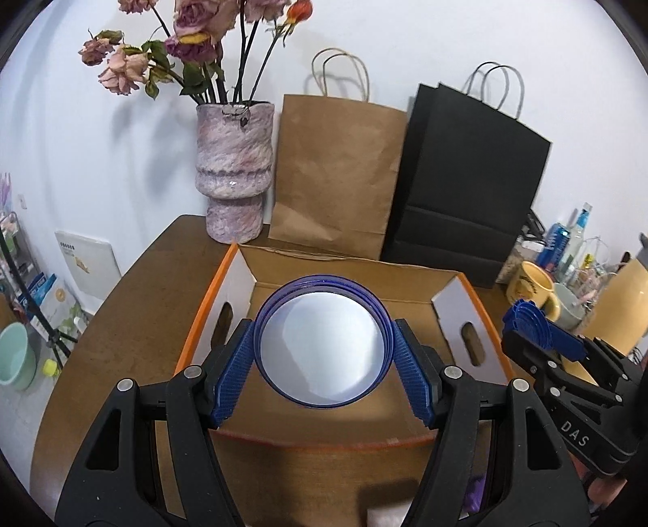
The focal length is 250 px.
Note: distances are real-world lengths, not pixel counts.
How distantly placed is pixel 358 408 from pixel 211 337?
16.4 cm

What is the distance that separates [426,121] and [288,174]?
238 millimetres

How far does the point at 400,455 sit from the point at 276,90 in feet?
1.770

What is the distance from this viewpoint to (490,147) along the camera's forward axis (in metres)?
0.293

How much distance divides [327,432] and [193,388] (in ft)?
0.616

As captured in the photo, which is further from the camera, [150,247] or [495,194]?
[150,247]

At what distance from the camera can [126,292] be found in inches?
11.18

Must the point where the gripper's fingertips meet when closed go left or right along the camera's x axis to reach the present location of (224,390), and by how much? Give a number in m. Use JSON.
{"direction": "left", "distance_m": 0.033}

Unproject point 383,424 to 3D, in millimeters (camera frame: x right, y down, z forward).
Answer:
(63, 171, 209)

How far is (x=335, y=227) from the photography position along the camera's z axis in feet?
1.384

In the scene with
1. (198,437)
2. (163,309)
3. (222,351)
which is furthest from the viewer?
(163,309)

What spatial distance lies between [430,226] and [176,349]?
0.400 metres

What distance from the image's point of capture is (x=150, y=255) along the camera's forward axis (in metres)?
0.360

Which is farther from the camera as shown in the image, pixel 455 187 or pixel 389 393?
pixel 455 187

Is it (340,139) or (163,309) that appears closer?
(163,309)

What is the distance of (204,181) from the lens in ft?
1.113

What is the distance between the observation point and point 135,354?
0.217 m

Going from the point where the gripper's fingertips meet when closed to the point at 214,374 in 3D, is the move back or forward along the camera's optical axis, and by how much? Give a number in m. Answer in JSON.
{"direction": "back", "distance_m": 0.056}

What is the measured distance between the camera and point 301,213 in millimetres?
431

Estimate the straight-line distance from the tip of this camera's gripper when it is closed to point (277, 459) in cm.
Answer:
15.8

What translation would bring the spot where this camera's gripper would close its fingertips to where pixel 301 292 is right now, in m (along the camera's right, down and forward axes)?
(-0.011, -0.016, 0.001)

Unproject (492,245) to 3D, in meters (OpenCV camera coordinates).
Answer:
(0.313, -0.023, 0.381)

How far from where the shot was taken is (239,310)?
0.927 ft

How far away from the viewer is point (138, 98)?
34.5 cm

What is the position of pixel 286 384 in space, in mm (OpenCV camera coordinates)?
(-17, 61, 109)

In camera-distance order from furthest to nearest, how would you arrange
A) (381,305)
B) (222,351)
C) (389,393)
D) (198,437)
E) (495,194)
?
(495,194) → (389,393) → (381,305) → (222,351) → (198,437)

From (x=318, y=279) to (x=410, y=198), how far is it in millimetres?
276
